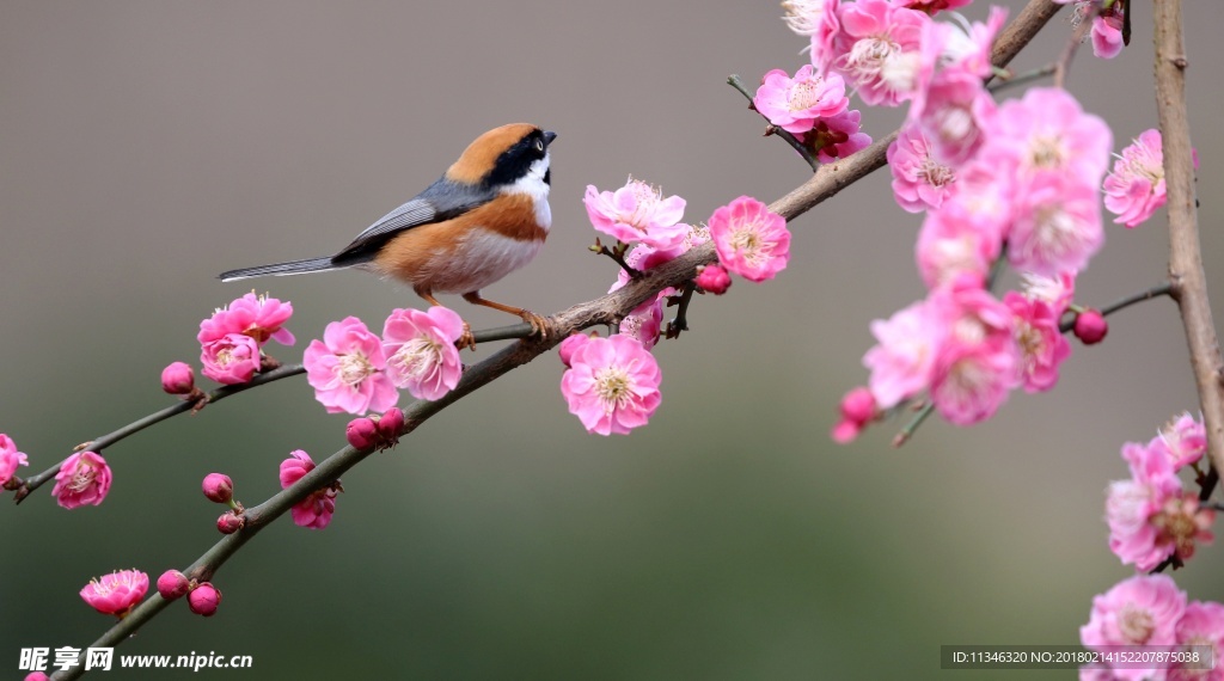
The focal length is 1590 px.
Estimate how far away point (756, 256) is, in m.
0.35
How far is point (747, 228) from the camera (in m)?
0.35
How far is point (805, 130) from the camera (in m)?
0.38
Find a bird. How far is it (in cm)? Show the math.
Pixel: (456, 226)
Opposite edges: (222, 280), (551, 182)
Span in the image = √((551 - 222)² + (280 - 182)²) = 343 px
Actual span ≈ 9.3 cm
Distance = focal length · actual span / span in the image = 1590 · 9.3 / 343 = 43.1 cm
